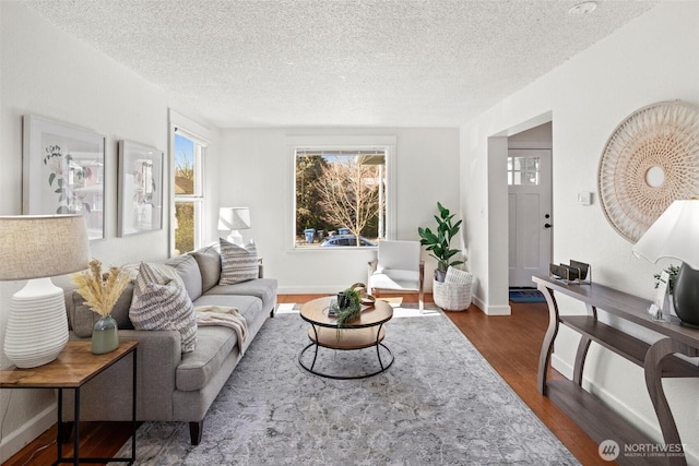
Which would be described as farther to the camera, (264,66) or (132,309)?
(264,66)

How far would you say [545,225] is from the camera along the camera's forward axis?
18.2ft

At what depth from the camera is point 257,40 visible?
248cm

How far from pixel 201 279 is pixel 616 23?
3884 mm

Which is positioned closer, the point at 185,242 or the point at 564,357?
the point at 564,357

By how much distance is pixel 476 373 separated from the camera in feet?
9.23

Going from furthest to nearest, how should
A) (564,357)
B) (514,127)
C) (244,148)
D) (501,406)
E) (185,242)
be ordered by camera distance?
(244,148)
(185,242)
(514,127)
(564,357)
(501,406)

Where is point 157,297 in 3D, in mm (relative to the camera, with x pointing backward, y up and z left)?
(-2033, -369, 1099)

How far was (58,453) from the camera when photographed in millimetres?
1820

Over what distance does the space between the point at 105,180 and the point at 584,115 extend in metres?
3.63

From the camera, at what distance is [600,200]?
7.95 ft

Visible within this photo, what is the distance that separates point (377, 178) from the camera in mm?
5398

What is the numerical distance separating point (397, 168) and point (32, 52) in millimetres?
4107

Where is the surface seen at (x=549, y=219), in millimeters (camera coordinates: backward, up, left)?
(-5531, 204, -3125)

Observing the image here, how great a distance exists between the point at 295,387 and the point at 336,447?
0.72 meters

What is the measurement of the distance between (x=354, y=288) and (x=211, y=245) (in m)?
2.28

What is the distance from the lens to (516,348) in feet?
10.9

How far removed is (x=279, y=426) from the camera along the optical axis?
2.14 meters

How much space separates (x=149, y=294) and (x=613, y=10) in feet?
10.4

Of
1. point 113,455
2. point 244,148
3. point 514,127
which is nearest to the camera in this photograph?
point 113,455

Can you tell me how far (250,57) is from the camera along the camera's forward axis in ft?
9.05

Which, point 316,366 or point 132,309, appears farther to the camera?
point 316,366

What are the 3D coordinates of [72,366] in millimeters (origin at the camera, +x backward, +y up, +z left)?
(-1671, -628, 1304)
